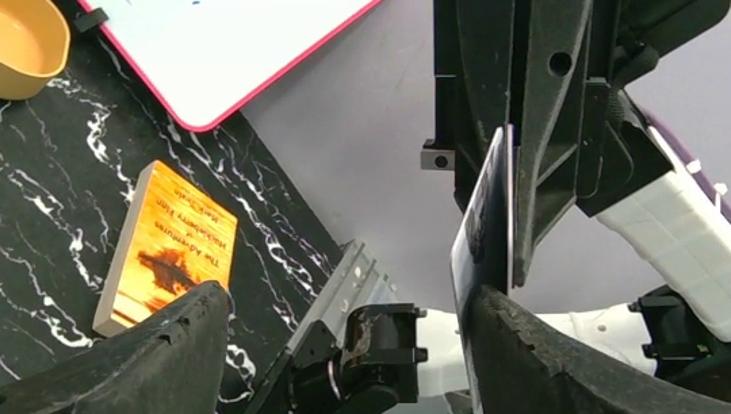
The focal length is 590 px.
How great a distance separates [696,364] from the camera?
0.454 m

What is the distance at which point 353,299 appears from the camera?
0.750 m

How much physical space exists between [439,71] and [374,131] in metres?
0.500

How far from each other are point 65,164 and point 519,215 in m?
0.419

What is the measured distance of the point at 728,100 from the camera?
2.086 ft

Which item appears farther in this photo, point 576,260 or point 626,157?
point 576,260

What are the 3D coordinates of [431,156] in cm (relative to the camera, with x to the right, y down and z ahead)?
(3.1, -2.3, 27.5)

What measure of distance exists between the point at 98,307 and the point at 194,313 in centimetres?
37.0

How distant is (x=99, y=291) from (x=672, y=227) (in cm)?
41.7

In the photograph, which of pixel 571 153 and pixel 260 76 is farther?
pixel 260 76

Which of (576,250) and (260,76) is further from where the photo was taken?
(576,250)

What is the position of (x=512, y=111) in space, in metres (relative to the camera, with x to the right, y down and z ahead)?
(0.054, -0.035, 0.218)

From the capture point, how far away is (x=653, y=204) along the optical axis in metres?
0.368

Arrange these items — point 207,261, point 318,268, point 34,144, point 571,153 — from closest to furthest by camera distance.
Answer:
point 571,153 → point 34,144 → point 207,261 → point 318,268

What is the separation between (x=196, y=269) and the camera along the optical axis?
52.3cm

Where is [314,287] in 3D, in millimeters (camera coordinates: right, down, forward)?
(-61, 97, 701)

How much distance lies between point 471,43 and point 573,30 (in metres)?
0.036

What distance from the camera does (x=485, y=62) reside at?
0.221 meters

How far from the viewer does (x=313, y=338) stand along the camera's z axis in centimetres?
62.8

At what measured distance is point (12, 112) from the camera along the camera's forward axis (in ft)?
1.525

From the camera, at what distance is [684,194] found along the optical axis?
0.365 metres

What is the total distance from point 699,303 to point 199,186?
0.466 m

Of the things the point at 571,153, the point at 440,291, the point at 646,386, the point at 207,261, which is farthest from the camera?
the point at 440,291
